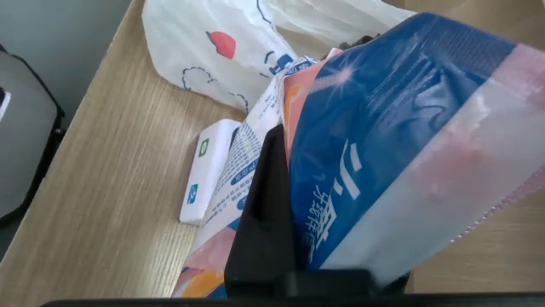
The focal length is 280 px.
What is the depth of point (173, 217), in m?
0.249
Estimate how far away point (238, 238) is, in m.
0.073
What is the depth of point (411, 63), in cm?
5.5
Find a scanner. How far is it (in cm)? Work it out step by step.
Location: (207, 169)
Edges: (183, 221), (224, 119)
Span in the image = √((224 − 183)² + (221 − 119)²) = 110 px
True span ≈ 9.7 cm
Distance = focal length × true span / span in the image = 280 × 9.7 / 110 = 24.7 cm
